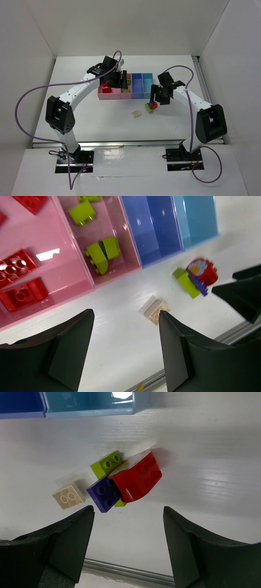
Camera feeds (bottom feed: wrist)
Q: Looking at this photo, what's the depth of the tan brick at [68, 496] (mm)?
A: 239 mm.
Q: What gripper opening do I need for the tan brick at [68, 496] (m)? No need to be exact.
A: I'd estimate 0.03 m.
